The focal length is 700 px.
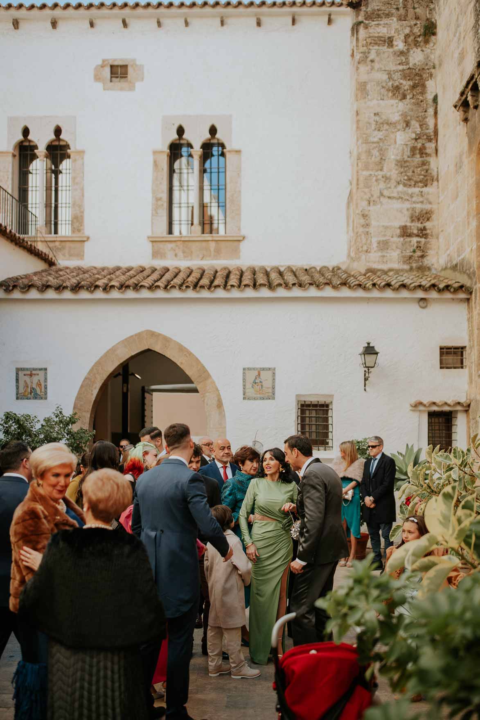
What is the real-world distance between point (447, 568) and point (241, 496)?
14.9 feet

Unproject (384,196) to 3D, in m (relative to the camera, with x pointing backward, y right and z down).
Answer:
(-14.87, 3.10, -3.50)

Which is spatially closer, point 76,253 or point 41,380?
point 41,380

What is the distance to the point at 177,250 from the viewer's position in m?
16.5

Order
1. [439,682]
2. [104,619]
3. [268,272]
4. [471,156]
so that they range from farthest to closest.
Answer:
[268,272] → [471,156] → [104,619] → [439,682]

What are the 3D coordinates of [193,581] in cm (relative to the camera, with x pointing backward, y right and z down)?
(-470, -31, 149)

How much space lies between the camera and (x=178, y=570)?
466cm

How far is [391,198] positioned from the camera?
48.7 feet

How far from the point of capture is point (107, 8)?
1634 cm

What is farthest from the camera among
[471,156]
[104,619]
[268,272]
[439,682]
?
[268,272]

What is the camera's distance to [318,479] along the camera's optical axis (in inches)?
220

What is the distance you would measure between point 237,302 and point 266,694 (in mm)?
8737

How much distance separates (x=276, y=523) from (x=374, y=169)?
10.6 metres

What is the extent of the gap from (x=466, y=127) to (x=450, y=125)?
112 cm

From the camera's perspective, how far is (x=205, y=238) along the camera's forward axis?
53.9 ft

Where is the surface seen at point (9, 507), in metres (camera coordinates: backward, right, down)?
(-4.37, -1.45, 0.92)

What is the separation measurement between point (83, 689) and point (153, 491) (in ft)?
6.12

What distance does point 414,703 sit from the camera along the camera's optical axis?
500 centimetres

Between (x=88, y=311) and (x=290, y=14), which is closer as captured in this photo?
(x=88, y=311)

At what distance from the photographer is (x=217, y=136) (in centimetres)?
1662

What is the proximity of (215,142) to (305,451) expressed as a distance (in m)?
12.7

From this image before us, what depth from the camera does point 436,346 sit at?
509 inches

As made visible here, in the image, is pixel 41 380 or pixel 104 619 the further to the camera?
pixel 41 380
